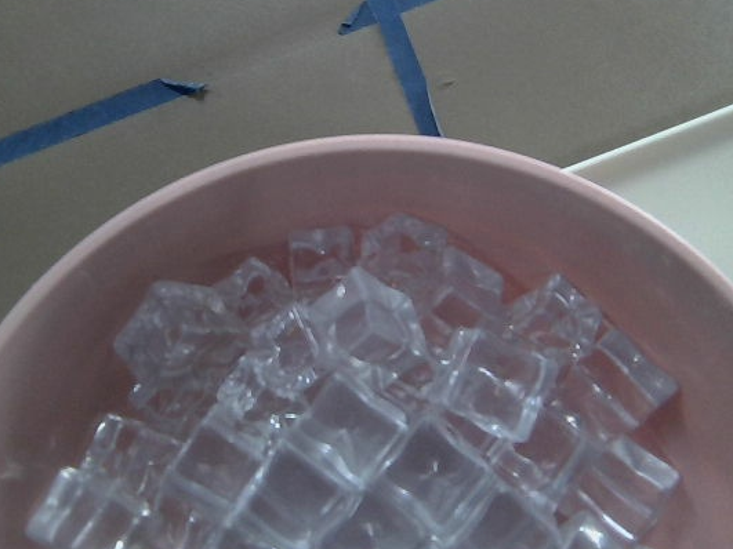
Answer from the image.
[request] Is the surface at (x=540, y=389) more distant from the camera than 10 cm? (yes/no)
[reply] Yes
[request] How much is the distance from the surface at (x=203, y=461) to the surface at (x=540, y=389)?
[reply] Approximately 9.0 cm
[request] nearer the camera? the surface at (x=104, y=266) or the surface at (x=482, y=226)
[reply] The surface at (x=104, y=266)
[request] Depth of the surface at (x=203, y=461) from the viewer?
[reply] Approximately 16.8 cm
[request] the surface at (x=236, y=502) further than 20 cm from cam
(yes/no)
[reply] No
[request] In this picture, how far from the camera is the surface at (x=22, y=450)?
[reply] Approximately 15.4 cm
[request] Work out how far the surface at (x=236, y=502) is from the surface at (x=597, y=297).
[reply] Approximately 10.8 cm
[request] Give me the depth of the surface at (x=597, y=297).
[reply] Approximately 17.2 cm
